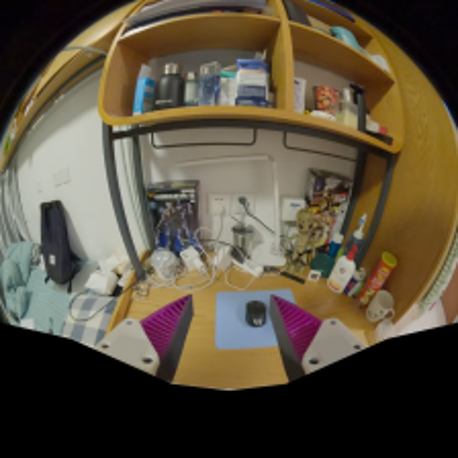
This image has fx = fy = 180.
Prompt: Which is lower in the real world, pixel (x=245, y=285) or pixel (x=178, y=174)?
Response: pixel (x=245, y=285)

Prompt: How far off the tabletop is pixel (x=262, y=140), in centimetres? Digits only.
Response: 45.9

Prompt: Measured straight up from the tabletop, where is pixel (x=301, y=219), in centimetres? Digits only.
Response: 20.2

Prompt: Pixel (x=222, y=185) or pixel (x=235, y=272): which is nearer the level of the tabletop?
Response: pixel (x=235, y=272)

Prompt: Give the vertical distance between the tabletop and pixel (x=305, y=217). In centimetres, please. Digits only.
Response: 21.4

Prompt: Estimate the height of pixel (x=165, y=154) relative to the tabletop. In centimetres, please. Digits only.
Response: 41.4

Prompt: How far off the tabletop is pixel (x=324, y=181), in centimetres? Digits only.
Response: 34.0

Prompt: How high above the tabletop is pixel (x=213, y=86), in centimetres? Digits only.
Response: 60.7

